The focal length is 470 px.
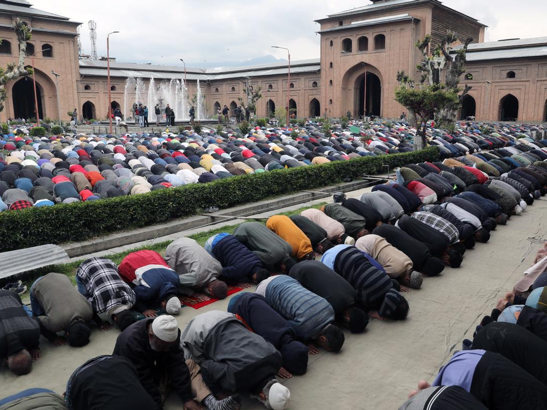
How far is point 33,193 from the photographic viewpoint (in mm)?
9970

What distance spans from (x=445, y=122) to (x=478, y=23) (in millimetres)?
29103

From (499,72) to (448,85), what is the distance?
1173 cm

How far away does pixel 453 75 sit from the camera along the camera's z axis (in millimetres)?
30229

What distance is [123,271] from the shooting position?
575cm

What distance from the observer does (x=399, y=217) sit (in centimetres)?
941

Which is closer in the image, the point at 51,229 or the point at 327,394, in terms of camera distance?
the point at 327,394

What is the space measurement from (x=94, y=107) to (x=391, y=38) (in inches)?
1111

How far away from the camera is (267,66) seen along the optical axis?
179ft

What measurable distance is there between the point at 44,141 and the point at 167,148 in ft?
16.8

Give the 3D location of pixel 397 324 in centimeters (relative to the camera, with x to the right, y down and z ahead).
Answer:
(145, 140, 559)

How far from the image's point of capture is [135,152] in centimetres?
1554

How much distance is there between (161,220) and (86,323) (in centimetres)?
468

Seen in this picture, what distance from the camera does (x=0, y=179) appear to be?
11.4 m

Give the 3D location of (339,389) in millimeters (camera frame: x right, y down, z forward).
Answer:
(598, 1669, 4286)

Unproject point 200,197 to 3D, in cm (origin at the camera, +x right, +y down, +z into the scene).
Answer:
(-163, -17, 1049)

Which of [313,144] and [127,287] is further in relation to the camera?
[313,144]

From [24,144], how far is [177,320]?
15152 mm

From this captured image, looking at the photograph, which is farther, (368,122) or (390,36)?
(390,36)

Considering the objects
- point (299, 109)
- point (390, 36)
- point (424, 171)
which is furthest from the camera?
point (299, 109)

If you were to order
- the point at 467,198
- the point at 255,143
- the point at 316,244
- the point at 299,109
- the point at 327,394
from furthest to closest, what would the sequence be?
the point at 299,109, the point at 255,143, the point at 467,198, the point at 316,244, the point at 327,394

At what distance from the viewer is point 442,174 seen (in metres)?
12.0

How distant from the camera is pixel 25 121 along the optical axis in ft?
118
